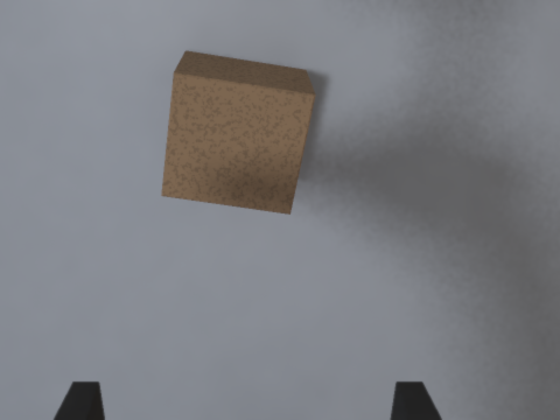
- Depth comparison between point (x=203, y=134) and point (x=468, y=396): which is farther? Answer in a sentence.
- In terms of distance to the camera, between point (x=203, y=134) and point (x=468, y=396) the larger belongs to point (x=468, y=396).
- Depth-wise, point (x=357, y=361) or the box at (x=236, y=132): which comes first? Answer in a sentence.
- From the camera's viewpoint, the closer of point (x=357, y=361) and the box at (x=236, y=132) is the box at (x=236, y=132).
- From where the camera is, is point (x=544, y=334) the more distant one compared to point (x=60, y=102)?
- yep
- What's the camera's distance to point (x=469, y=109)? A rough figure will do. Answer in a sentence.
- From where the picture was taken, point (x=469, y=109) is about 31 cm away.
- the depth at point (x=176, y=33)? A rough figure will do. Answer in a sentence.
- Along the camera's viewing axis, point (x=176, y=33) is 29 cm out.
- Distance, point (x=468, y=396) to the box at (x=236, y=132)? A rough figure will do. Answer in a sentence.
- A string stretched from point (x=468, y=396) to the box at (x=236, y=132) would measure 26 cm.
